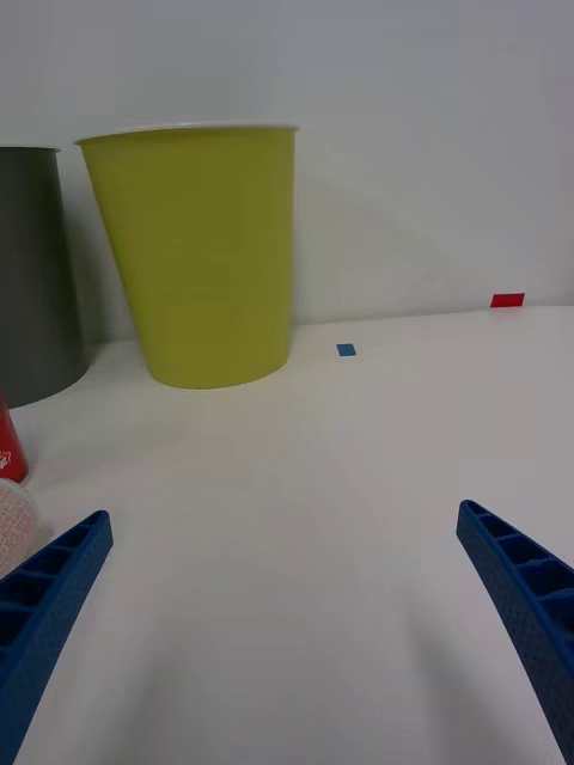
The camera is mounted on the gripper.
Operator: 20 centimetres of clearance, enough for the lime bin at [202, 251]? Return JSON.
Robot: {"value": true}
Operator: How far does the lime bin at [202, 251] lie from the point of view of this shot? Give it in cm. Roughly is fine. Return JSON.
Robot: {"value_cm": 40}
